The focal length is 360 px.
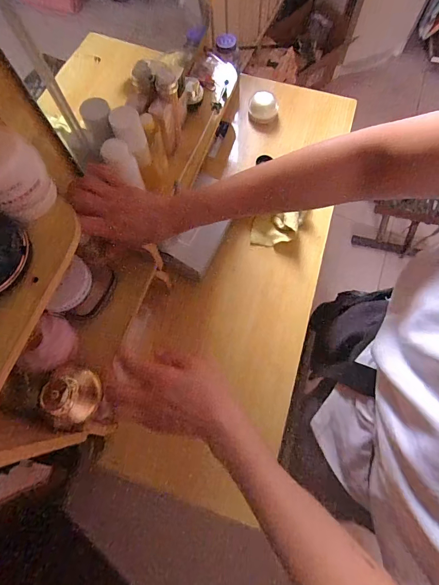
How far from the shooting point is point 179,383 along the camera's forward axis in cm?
42.7

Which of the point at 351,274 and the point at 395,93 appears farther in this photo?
the point at 395,93

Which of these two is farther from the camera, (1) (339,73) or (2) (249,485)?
(1) (339,73)

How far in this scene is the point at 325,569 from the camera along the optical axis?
339mm

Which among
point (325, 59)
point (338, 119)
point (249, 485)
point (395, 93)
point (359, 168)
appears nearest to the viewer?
point (359, 168)

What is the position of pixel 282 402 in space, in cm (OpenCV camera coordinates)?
(10.2, 16.4, 60.5)

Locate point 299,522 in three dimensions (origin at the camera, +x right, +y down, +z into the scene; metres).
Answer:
(0.074, 0.199, 0.365)

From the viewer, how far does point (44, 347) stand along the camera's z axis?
42.1 cm

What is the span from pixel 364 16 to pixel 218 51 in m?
1.154

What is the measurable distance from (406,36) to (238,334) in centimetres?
182.1

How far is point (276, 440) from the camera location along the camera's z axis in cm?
57.9

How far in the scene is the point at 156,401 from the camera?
0.411 metres

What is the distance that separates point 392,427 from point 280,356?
0.325 m

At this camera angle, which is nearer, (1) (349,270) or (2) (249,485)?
(2) (249,485)

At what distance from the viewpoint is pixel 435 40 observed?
4.891 ft

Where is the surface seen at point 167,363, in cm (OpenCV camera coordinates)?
(-5.8, 7.5, 43.2)

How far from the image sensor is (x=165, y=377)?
42.4 cm

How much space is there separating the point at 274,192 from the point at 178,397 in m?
0.246

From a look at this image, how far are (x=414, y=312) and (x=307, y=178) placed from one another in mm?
154

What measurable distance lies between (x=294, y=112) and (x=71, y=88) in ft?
1.883

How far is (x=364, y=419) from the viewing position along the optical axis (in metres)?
0.421

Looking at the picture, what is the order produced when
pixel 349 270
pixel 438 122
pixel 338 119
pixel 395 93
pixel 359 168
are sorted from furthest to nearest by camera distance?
pixel 395 93
pixel 349 270
pixel 338 119
pixel 359 168
pixel 438 122

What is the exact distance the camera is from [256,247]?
0.680 meters
